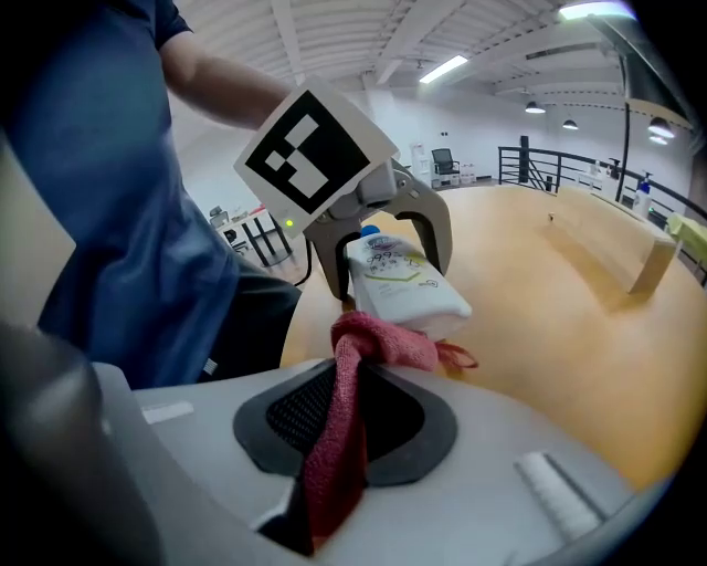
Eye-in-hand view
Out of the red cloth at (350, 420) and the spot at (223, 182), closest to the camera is the red cloth at (350, 420).
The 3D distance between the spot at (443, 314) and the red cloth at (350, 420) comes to nine centimetres.
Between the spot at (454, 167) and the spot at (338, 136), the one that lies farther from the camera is the spot at (454, 167).
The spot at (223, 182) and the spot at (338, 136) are four hundred fifty-nine centimetres apart.
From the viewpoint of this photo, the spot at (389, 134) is three hundred centimetres away.
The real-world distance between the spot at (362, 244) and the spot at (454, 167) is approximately four hundred seventy-two centimetres.
